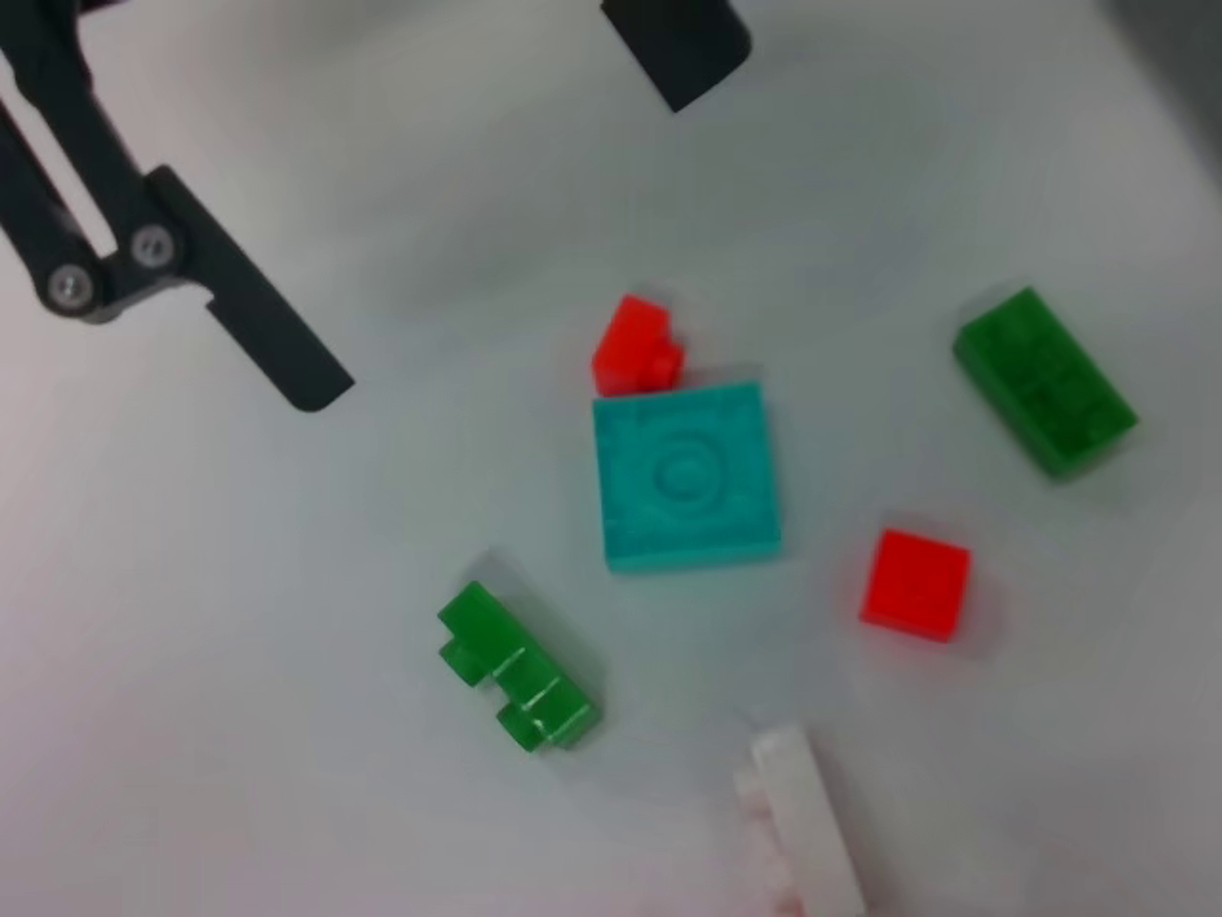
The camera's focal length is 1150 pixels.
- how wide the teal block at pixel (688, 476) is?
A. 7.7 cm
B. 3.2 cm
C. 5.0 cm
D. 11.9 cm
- B
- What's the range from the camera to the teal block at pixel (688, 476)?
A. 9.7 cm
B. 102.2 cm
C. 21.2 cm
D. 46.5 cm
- C
